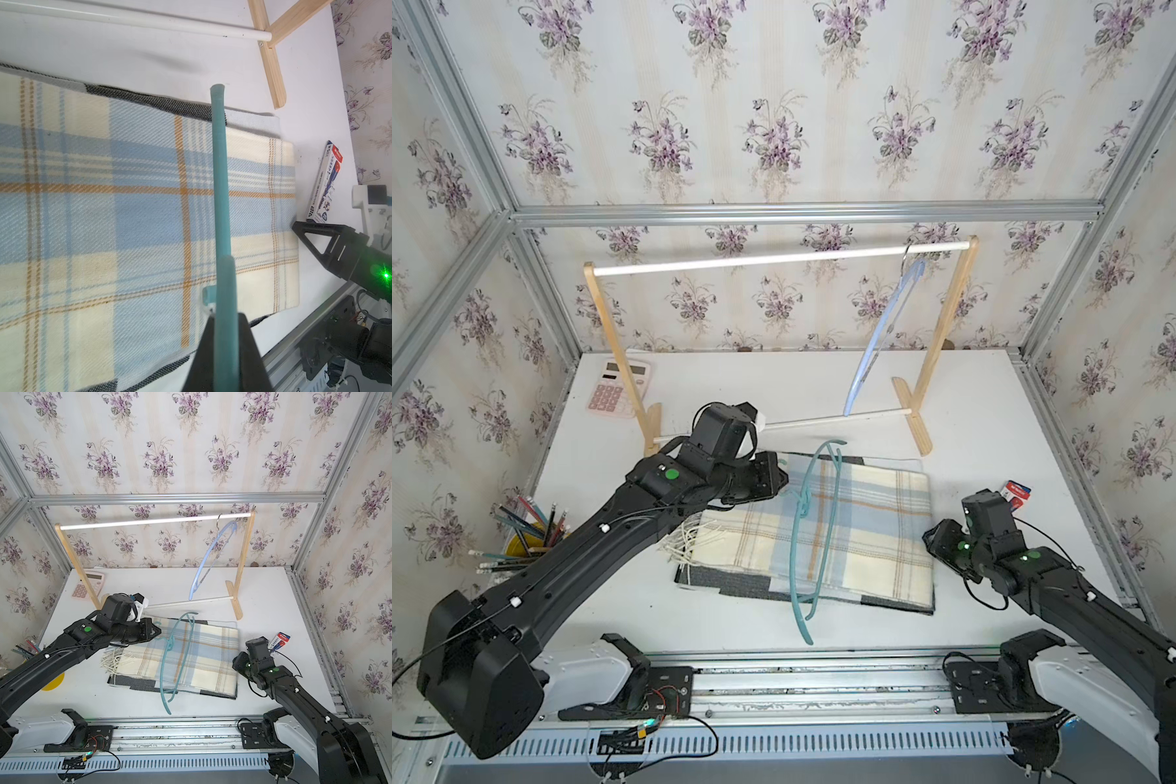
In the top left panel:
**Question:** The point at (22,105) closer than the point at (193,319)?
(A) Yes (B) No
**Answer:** A

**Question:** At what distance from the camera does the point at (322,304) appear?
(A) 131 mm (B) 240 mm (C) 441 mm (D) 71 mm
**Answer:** C

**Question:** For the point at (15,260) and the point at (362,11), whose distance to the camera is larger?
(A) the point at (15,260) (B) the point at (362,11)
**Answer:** B

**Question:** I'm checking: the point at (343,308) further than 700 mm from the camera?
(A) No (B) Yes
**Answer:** A

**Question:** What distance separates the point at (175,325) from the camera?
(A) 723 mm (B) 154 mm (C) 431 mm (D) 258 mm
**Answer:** D

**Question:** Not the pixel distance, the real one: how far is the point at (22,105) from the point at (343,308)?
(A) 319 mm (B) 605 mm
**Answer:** B

